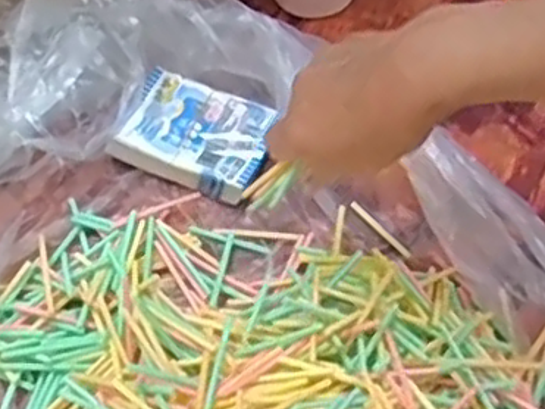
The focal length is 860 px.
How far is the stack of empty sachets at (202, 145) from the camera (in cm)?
60.9
